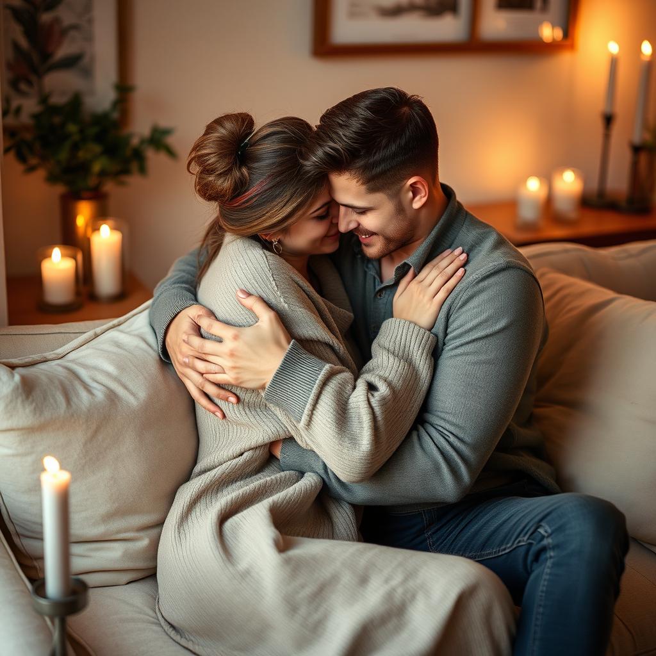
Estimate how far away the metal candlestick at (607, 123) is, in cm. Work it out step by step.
Edges: (603, 111), (604, 209)
Real size ≈ 34.8 cm
Size in pixels = sqrt((604 - 603)^2 + (209 - 111)^2) = 98 px
Focal length ≈ 830 px
Depth = focal length * real size / size in pixels = 830 * 34.8 / 98 = 294.7 cm
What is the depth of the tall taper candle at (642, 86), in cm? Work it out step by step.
Edges: (648, 40), (637, 145)
Real size ≈ 35.4 cm
Size in pixels = sqrt((648 - 637)^2 + (145 - 40)^2) = 106 px
Depth = focal length * real size / size in pixels = 830 * 35.4 / 106 = 277.2 cm
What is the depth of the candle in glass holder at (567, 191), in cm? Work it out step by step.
Edges: (569, 168), (563, 220)
Real size ≈ 17.4 cm
Size in pixels = sqrt((569 - 563)^2 + (220 - 168)^2) = 52 px
Depth = focal length * real size / size in pixels = 830 * 17.4 / 52 = 277.7 cm
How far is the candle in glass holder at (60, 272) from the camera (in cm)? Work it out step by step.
Edges: (57, 246), (57, 306)
Real size ≈ 14.5 cm
Size in pixels = 306 - 246 = 60 px
Depth = focal length * real size / size in pixels = 830 * 14.5 / 60 = 200.6 cm
